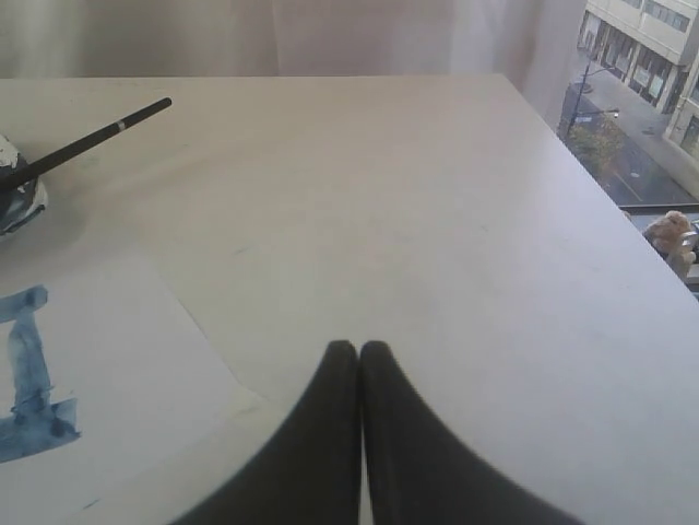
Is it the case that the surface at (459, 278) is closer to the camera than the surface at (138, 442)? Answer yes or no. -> No
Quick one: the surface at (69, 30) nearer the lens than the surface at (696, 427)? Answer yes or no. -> No
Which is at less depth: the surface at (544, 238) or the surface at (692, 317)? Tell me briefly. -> Looks like the surface at (692, 317).
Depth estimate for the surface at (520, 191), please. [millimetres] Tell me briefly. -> It's roughly 479 millimetres from the lens.
